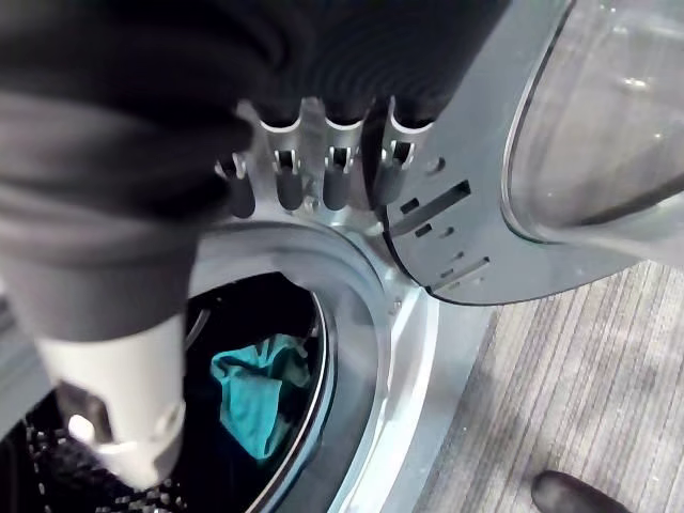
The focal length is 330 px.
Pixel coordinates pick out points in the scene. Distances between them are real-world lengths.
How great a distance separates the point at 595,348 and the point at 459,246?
0.442m

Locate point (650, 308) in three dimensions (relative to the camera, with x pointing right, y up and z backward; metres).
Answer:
(0.469, -0.049, -0.496)

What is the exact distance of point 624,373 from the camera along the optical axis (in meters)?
0.488

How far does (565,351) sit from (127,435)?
60.0cm

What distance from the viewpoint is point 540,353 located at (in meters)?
0.524

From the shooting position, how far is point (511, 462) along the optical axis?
0.501m

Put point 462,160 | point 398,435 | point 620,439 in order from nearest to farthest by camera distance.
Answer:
point 462,160 < point 398,435 < point 620,439

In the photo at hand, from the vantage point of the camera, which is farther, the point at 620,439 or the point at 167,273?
the point at 620,439

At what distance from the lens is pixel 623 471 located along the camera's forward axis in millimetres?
463

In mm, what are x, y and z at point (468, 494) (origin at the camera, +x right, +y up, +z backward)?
(201, -329, -504)

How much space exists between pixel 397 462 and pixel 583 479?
1.101 feet

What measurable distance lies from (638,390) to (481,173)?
1.674ft

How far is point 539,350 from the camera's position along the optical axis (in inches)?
20.68

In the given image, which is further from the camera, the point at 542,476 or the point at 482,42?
the point at 542,476

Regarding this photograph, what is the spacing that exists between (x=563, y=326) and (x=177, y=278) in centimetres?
60.7

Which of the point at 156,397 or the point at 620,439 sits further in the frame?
the point at 620,439

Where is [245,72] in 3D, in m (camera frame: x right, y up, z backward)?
(-0.014, 0.032, -0.053)

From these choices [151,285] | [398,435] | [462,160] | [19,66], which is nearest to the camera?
[19,66]

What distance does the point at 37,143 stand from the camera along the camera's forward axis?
44 mm

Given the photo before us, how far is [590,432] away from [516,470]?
0.391 feet

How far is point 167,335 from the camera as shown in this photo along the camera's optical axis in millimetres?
69

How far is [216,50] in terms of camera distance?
4.8 centimetres

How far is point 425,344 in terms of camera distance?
1.059 feet
